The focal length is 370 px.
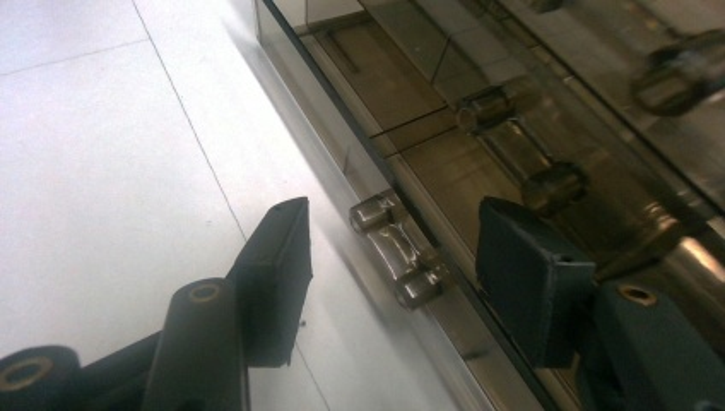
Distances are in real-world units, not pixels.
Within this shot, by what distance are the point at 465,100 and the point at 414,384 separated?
81 mm

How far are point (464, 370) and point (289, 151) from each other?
96mm

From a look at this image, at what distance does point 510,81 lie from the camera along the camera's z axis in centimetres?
8.7

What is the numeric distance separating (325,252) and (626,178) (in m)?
0.085

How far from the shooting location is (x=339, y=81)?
15.8 centimetres

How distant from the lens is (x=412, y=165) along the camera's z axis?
0.142 m

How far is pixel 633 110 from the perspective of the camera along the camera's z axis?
0.065 meters

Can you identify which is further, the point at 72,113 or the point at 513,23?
the point at 72,113

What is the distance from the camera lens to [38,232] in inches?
4.58

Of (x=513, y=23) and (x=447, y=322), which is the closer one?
(x=513, y=23)

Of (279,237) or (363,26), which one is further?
(363,26)

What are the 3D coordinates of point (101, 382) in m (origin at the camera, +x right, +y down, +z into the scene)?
(-0.041, 0.028, 0.058)

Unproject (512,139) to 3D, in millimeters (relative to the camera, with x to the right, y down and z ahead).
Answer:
(36, -15, 88)

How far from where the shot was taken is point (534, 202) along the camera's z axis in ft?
0.273

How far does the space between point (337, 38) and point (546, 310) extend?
145 mm

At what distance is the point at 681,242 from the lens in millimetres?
69

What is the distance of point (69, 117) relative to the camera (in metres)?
0.136

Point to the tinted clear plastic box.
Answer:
(548, 103)
